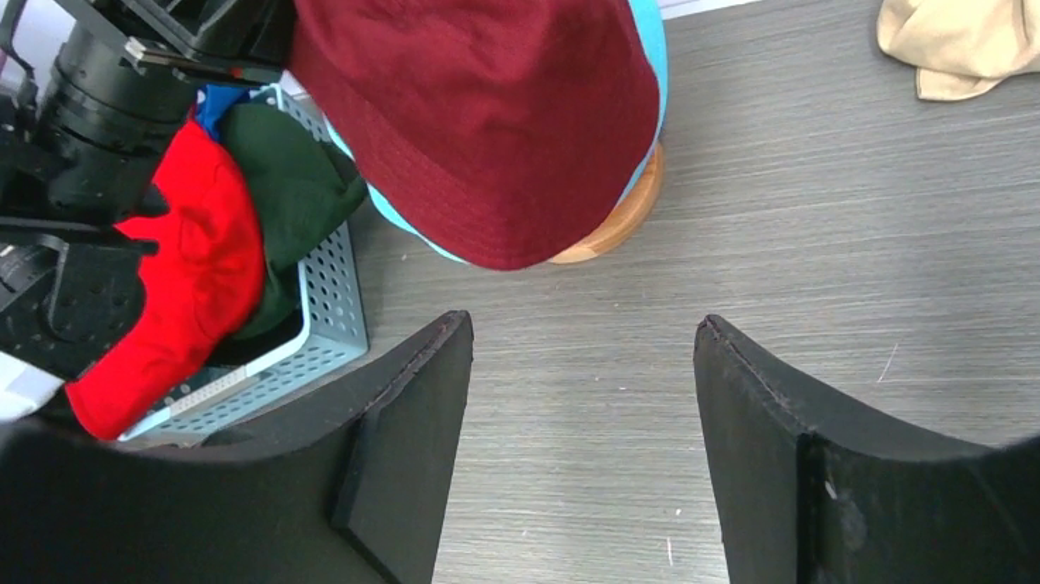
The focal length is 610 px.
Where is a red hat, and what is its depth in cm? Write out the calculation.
Pixel: (205, 270)
Edges: (83, 426), (242, 180)
Size in pixels = √((242 − 83)² + (426 − 180)²) = 293 px
Real size ≈ 22.9 cm
Depth = focal length × real size / size in pixels = 610 × 22.9 / 293 = 47.7 cm
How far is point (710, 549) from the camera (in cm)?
38.8
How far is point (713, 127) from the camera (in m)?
0.495
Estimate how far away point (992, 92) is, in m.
0.425
